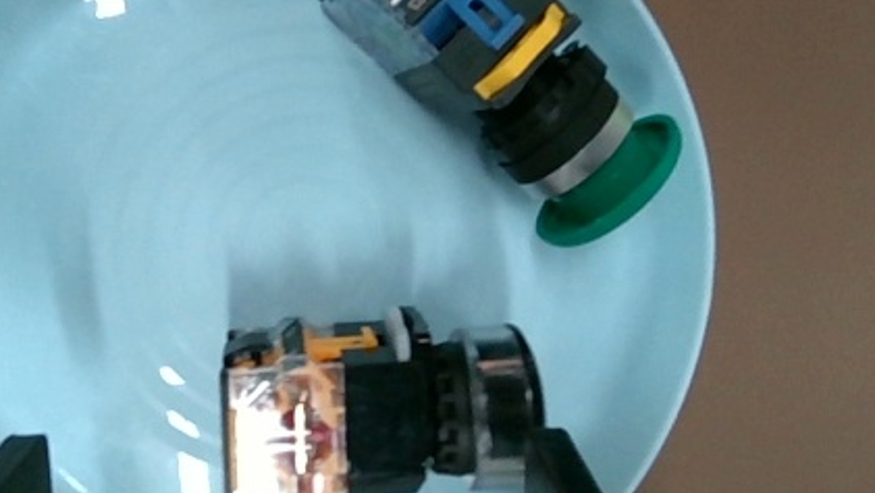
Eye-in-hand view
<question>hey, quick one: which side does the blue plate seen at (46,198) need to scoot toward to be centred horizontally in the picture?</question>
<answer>Right.</answer>
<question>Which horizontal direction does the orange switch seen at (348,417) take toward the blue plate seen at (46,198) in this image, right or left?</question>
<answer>Left.</answer>
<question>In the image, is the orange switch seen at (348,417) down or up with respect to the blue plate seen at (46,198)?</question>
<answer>Down.</answer>
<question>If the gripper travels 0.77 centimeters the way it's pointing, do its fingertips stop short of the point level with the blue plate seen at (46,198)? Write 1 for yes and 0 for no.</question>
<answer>1</answer>
